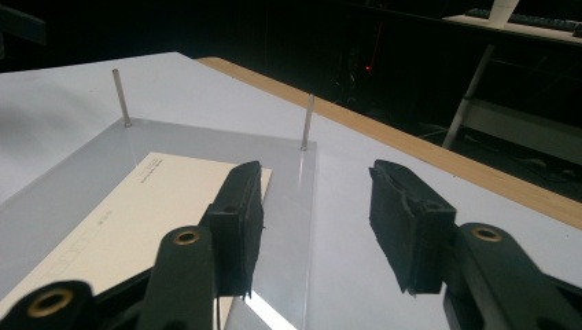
### Let me know the depth of the surface at [207, 259].
0.061 metres

### The surface at [514, 40] further away than the surface at [96, 143]?
Yes

### What's the distance to the surface at [538, 162] from the camera position?
1.714 metres

